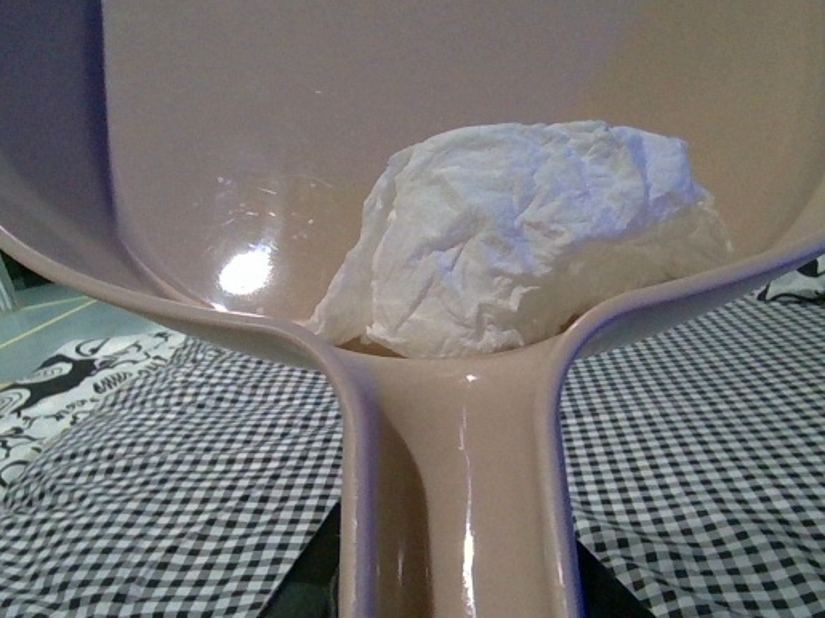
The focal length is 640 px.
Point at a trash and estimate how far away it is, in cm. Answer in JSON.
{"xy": [527, 232], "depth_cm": 11.2}
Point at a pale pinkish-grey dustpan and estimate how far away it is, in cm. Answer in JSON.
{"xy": [193, 136], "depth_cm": 19.2}
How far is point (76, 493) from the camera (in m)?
0.73
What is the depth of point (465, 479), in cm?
8.8
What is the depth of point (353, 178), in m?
0.18
